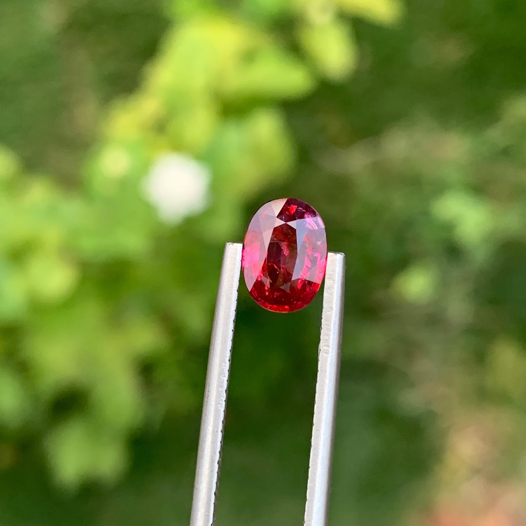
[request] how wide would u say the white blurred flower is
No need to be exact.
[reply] About 3 centimeters.
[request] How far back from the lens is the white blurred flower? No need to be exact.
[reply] About 34 centimeters.
